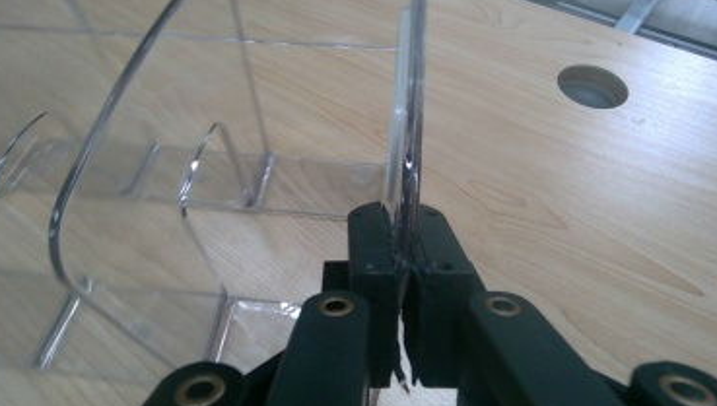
> How much more depth does the spot at pixel (x=475, y=63) have than the spot at pixel (x=591, y=203), in meters? Just the number.
0.077
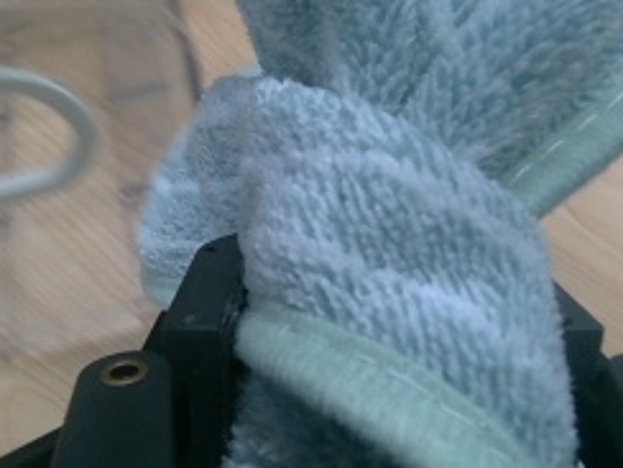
> How much more depth does the spot at pixel (x=44, y=343) have than the spot at pixel (x=271, y=446), in meters? Just the number.
0.158
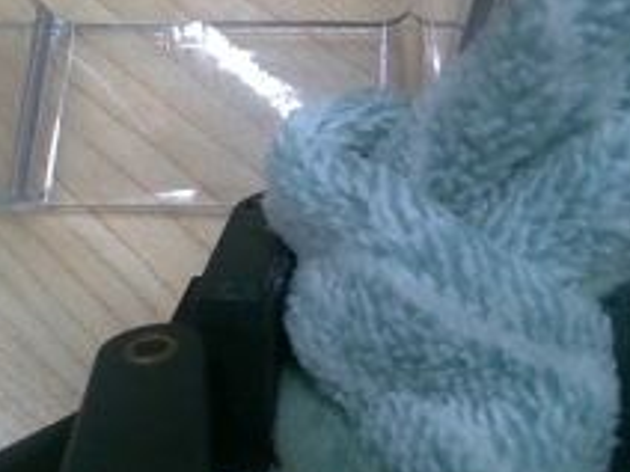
> How much more depth does the spot at pixel (x=251, y=176) have than the towel at pixel (x=619, y=114), in meters? Just the number.
0.068
